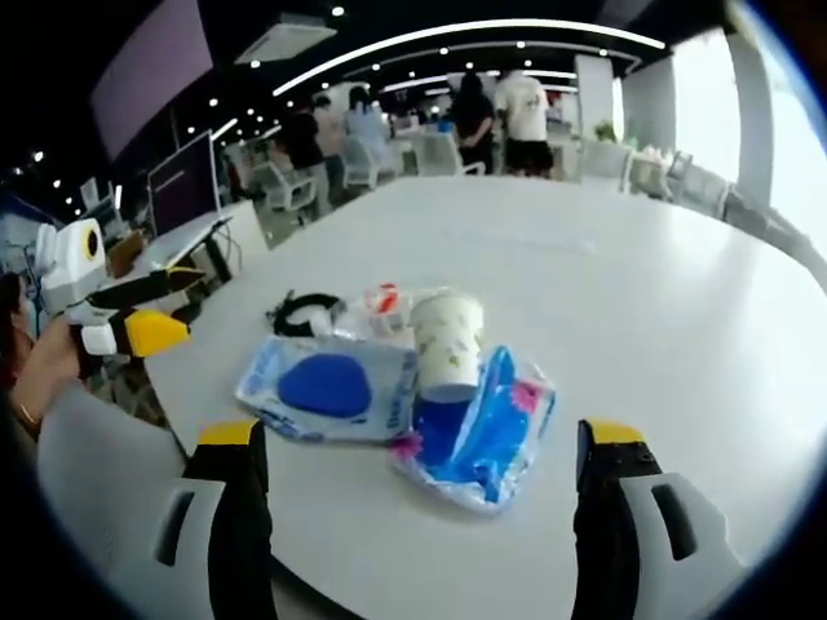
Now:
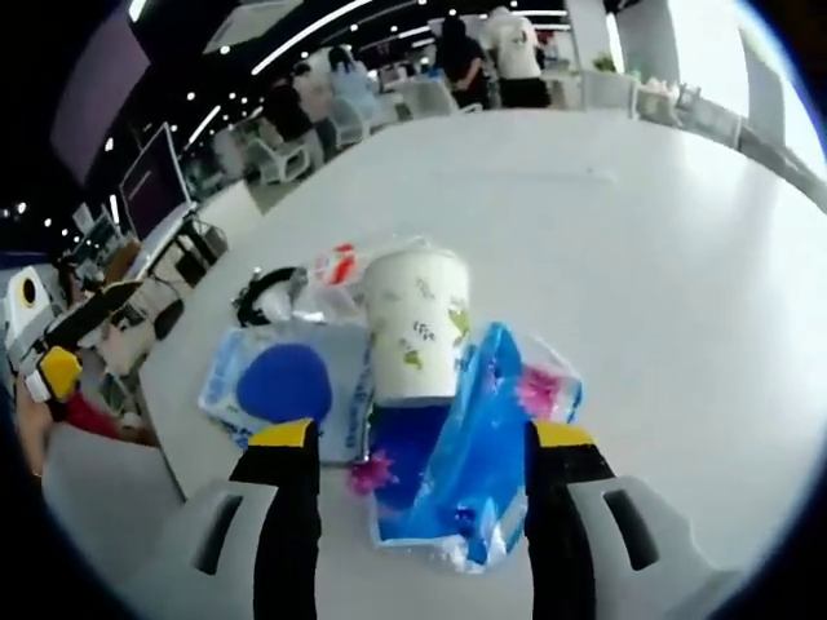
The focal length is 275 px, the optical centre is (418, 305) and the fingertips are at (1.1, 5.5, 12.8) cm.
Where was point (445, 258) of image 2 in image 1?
[471, 302]
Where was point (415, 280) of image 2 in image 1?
[456, 314]
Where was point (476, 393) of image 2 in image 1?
[487, 389]
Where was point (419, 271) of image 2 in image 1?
[458, 309]
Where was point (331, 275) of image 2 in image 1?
[378, 305]
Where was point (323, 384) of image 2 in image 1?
[363, 385]
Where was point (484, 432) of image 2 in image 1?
[490, 419]
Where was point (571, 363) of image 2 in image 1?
[550, 379]
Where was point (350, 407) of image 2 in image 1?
[392, 400]
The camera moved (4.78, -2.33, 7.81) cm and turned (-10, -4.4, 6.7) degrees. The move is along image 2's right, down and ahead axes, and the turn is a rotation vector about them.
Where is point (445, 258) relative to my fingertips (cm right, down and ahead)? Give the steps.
Same point in image 1: (471, 302)
Lens distortion: small
With the camera's turn undone = (471, 302) rotated by (10, 4.4, -6.7) degrees = (491, 245)
Disparity in x = 491 - 445 = 46 px
Pixels from centre = 491 - 418 = 73 px
Depth = (focal length × move right - pixels from centre × move ahead) / disparity = (275 × 4.78 - 73 × 7.81) / 46 = (1314.5 - 570.13) / 46 = 744.37 / 46 = 16.2 cm
Right of the camera = (x - centre x) × depth / focal length = (445 - 418) × 16.2 / 275 = 1.6 cm
Down from the camera = (y - centre y) × depth / focal length = (258 - 305) × 16.2 / 275 = -2.8 cm
Offset = (right, down, depth) - fingertips = (1.6, -2.8, 16.2) - (1.1, 5.5, 12.8) = (0.5, -8.3, 3.4) cm
Is that point where the fingertips would close? no
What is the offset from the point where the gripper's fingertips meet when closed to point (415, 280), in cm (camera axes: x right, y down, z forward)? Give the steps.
Same point in image 1: (456, 314)
Lens distortion: small
With the camera's turn undone = (456, 314) rotated by (10, 4.4, -6.7) degrees = (476, 260)
Disparity in x = 476 - 415 = 61 px
Pixels from centre = 476 - 418 = 58 px
Depth = (focal length × move right - pixels from centre × move ahead) / disparity = (275 × 4.78 - 58 × 7.81) / 61 = (1314.5 - 452.98) / 61 = 861.52 / 61 = 14.1 cm
Right of the camera = (x - centre x) × depth / focal length = (415 - 418) × 14.1 / 275 = -0.2 cm
Down from the camera = (y - centre y) × depth / focal length = (280 - 305) × 14.1 / 275 = -1.3 cm
Offset = (right, down, depth) - fingertips = (-0.2, -1.3, 14.1) - (1.1, 5.5, 12.8) = (-1.3, -6.8, 1.3) cm
Is that point where the fingertips would close? no
